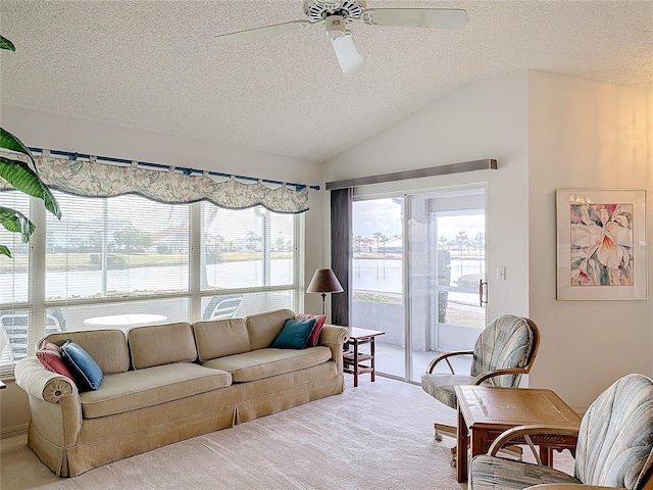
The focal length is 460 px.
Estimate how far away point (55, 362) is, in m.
3.107
